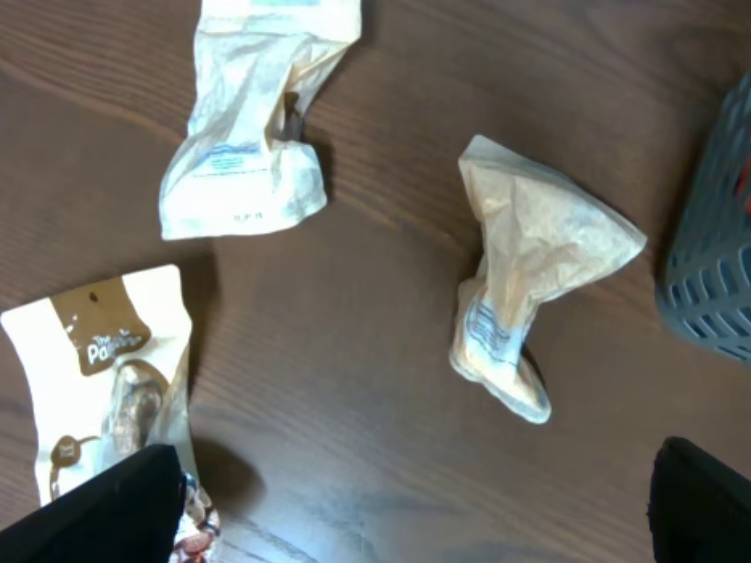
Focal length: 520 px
### If you walked around to the far side and faced the camera, would the cream packet @ (560, 240) be on your right or left relative to the tan packet @ (98, 336)?
left

### Which side of the cream packet @ (560, 240), right or left as the camera sees it, would you poke so that it slides farther from the tan packet @ (98, 336)?
left

